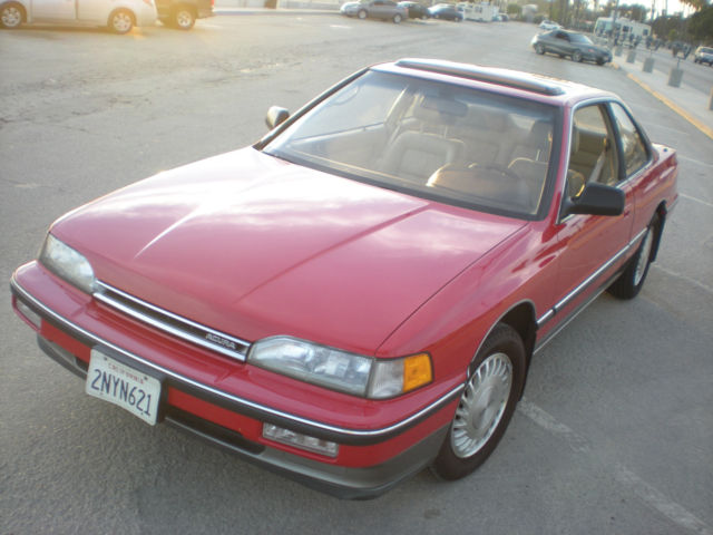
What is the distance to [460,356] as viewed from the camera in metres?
2.65

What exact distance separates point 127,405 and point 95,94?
913 cm

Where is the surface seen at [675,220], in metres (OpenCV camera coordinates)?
(3.46, -0.51, 8.02)

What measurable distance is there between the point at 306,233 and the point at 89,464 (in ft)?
4.00

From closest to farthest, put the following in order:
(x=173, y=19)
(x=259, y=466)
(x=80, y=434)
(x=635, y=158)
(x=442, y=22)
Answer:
(x=259, y=466) < (x=80, y=434) < (x=635, y=158) < (x=173, y=19) < (x=442, y=22)

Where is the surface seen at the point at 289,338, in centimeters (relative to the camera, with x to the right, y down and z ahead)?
(-22, 23, 241)

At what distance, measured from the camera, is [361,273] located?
269cm

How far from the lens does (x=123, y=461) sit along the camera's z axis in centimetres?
288

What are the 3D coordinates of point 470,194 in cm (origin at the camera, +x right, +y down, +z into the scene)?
(55, -35, 353)

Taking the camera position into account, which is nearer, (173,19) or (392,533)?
(392,533)

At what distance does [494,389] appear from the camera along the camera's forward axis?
121 inches

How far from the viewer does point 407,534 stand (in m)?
2.71

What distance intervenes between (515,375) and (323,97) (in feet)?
6.83

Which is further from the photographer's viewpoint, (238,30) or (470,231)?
(238,30)

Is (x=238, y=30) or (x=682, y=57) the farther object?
(x=682, y=57)

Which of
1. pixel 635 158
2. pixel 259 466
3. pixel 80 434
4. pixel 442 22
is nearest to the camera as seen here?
pixel 259 466

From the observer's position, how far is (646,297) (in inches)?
221

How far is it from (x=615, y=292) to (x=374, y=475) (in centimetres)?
357

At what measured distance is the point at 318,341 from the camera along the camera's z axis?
2.39m

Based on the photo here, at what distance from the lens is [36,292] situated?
287 cm

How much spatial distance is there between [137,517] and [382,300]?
1153 mm

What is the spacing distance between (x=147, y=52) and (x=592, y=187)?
46.1 ft

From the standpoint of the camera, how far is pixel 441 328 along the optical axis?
253 centimetres
